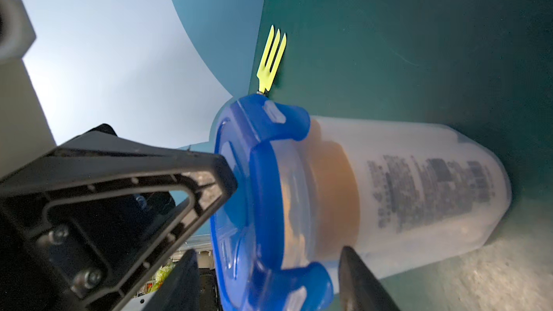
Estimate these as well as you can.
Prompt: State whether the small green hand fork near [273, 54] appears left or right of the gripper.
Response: right

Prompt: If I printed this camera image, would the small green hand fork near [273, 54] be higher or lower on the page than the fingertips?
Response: higher

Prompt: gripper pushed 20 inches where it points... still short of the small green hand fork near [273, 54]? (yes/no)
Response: no

